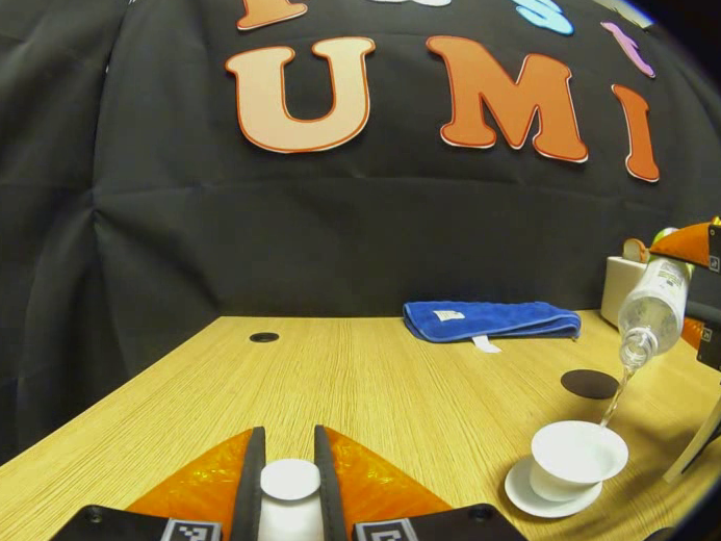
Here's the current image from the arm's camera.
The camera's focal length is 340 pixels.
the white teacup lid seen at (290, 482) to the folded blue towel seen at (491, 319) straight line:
60 cm
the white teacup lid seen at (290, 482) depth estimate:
9 cm
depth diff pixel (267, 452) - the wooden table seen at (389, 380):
-18 cm
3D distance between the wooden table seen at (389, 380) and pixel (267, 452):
22 cm
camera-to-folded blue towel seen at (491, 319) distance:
62 cm
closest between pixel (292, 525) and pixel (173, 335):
Pixel (292, 525)
